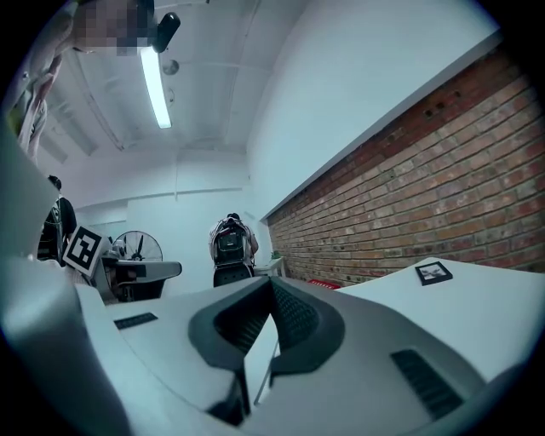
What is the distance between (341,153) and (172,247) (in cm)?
252.3

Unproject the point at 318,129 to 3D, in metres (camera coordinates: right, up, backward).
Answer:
(0.323, 0.608, -0.793)

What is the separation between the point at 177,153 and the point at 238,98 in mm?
1681

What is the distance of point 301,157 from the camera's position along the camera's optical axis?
3.367 feet

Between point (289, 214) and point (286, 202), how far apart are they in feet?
0.569

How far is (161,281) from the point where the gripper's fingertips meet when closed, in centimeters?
20.1

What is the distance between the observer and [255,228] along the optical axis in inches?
91.61

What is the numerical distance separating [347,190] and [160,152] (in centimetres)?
336.2

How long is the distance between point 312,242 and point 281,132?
120.2cm

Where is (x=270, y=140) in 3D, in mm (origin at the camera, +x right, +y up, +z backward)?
(-33, 973, -1533)

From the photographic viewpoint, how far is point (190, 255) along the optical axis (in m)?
1.855

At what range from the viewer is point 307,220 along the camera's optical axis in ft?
4.123

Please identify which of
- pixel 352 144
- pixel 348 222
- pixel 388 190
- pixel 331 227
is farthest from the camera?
pixel 331 227

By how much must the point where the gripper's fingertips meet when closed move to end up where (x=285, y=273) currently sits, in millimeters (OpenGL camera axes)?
(201, -843, -1727)

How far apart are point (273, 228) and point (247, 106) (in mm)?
2119

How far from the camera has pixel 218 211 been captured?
221.4 centimetres

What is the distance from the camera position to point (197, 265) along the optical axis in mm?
1849

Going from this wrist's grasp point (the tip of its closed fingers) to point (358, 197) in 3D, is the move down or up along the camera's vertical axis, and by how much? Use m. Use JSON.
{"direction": "up", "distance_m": 0.161}

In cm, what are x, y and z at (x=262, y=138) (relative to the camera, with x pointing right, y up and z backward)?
(-15.3, 115.0, -176.1)

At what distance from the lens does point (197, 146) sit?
236.1 cm

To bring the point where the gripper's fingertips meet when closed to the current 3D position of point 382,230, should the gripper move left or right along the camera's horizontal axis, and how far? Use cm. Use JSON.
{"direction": "right", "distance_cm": 63.3}

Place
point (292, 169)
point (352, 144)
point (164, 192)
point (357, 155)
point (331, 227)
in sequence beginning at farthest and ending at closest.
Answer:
1. point (164, 192)
2. point (292, 169)
3. point (331, 227)
4. point (357, 155)
5. point (352, 144)

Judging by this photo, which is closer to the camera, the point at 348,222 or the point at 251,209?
the point at 348,222

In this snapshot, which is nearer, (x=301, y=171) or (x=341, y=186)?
(x=341, y=186)

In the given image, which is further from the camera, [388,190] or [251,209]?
[251,209]

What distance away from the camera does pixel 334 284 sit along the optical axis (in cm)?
95.7

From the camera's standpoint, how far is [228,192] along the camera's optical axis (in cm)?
238.4
